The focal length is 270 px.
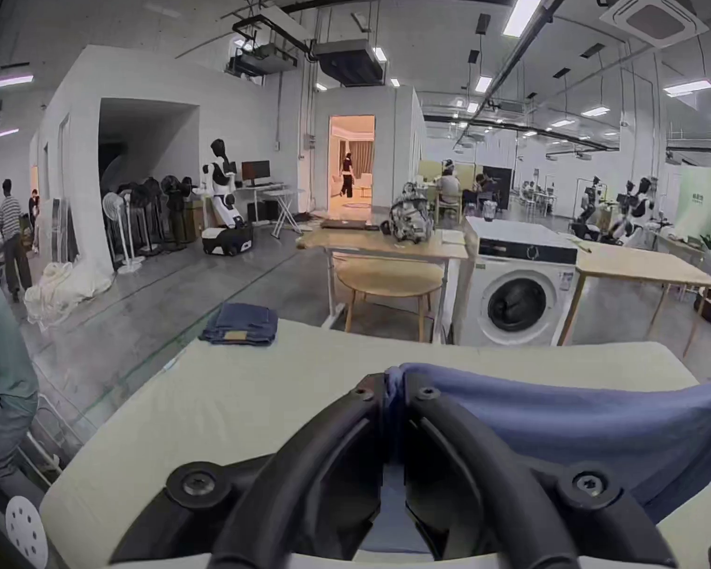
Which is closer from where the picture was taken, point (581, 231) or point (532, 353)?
point (532, 353)

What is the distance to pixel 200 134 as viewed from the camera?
143.26 inches

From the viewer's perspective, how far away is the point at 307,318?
6.829ft

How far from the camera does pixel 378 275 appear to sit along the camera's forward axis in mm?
1786

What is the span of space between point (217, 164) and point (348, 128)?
417.2cm

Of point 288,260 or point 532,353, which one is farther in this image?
point 288,260

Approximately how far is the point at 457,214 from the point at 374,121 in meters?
2.863

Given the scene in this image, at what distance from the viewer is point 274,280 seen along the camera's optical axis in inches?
108.89

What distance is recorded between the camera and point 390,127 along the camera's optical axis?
5.256 m

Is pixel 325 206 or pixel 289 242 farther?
pixel 325 206

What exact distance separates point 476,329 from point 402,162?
202.51 inches

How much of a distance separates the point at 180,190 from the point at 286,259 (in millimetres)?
2195

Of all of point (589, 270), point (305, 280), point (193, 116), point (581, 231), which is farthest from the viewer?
point (581, 231)

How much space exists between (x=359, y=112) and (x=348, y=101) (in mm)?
420

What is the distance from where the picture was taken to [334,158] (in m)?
6.363

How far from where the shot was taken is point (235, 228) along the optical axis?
131.71 inches

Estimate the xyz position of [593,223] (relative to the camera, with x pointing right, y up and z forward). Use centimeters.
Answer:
(552.1, 131.1, 441.7)

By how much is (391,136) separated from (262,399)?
5.994 metres

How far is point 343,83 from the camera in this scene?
4761 mm

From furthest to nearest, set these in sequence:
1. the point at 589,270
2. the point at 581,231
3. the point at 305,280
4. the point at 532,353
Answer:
1. the point at 581,231
2. the point at 305,280
3. the point at 589,270
4. the point at 532,353

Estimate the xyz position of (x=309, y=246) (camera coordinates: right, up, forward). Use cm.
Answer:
(-25.9, 20.5, 145.7)

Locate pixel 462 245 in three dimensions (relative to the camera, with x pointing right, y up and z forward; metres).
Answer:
(0.600, 0.217, 1.416)

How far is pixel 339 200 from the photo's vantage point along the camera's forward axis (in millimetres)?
6714
